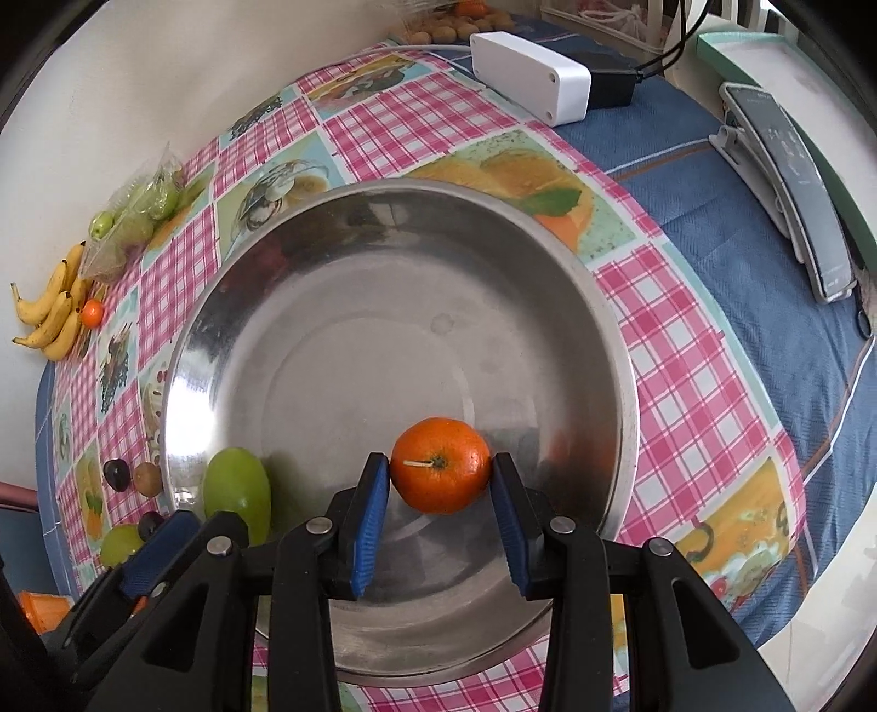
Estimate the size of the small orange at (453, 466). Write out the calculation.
True size ~ 3.5 cm
Edges: (391, 466), (490, 466)
Size in pixels = 490 - 391 = 99 px
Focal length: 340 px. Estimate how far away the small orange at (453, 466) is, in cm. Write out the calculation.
Distance from the camera = focal length * true size / size in pixels = 340 * 3.5 / 99 = 12.0 cm
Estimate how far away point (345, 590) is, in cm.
6.2
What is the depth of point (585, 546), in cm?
6.7
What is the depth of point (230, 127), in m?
0.291
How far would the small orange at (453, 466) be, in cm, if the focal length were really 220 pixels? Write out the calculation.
Distance from the camera = focal length * true size / size in pixels = 220 * 3.5 / 99 = 7.8 cm
